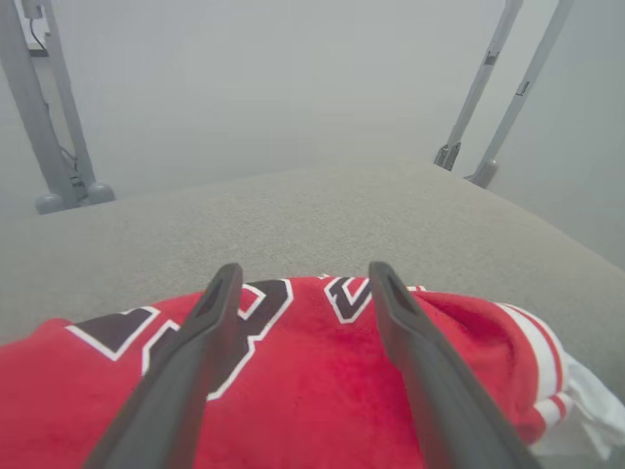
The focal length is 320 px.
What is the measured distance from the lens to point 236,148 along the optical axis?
665mm

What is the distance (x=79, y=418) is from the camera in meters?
0.116

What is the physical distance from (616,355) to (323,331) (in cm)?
26.9

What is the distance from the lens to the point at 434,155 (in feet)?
3.358

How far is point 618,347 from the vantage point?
259 millimetres

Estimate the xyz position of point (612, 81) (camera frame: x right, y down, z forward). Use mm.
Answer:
(654, -336, 674)

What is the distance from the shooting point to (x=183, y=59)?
52.3 cm

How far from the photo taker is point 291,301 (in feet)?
0.537

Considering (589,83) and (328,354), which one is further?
(589,83)

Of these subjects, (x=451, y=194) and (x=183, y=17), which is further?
(x=183, y=17)

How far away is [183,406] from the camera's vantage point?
0.062 m

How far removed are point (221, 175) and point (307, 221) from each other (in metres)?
0.413

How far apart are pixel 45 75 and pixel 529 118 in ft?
3.367

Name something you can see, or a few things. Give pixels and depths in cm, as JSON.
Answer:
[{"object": "jersey", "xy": [312, 378], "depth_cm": 14.9}]

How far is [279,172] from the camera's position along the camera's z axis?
43.8cm

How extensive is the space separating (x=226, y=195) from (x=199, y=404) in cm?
31.4

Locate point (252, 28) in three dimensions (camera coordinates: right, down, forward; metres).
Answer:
(-0.103, -0.352, 0.552)
